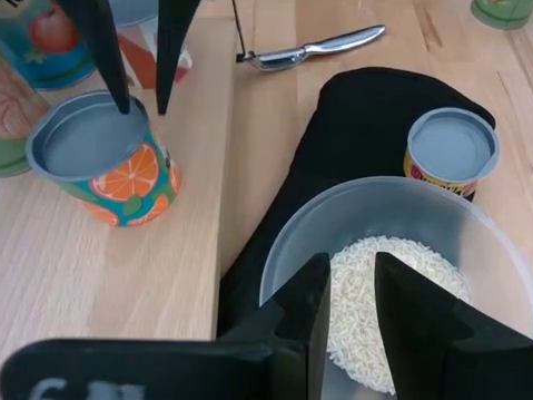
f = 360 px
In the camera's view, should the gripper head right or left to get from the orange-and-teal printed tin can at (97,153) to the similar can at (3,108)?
left
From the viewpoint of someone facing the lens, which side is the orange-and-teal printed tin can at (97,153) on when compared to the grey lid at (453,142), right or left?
right
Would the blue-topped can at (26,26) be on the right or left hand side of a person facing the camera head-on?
right
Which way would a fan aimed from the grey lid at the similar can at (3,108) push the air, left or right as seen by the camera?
left
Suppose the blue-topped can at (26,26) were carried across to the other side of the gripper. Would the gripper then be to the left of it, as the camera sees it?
yes
